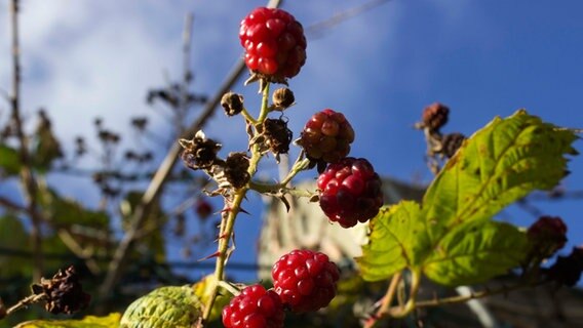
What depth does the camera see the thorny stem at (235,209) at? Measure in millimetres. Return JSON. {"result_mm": 265}
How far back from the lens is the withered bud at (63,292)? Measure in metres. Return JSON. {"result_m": 0.271}
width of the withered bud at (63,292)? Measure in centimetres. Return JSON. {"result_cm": 1.1}
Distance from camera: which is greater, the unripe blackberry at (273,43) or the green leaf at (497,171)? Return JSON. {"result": "green leaf"}
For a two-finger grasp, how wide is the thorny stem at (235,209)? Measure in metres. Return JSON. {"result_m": 0.003}
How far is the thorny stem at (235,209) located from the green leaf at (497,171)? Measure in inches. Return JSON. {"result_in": 3.9}
